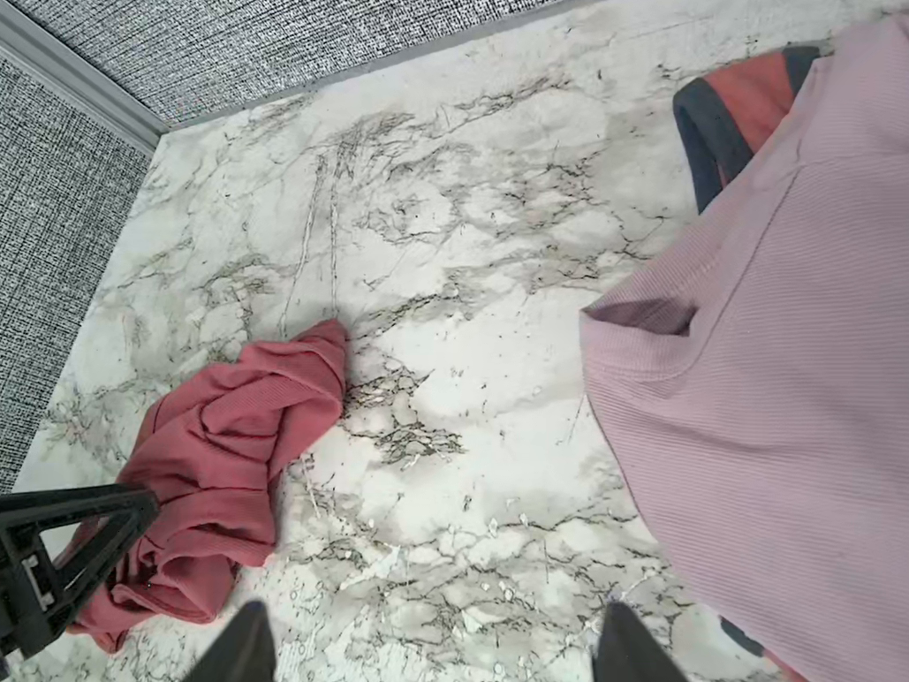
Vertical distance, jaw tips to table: 21.9 centimetres
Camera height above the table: 30.9 centimetres
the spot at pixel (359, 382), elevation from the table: 0.0 centimetres
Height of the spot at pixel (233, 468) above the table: 3.8 centimetres
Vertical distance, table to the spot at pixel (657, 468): 3.7 centimetres
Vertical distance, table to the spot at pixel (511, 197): 0.0 centimetres
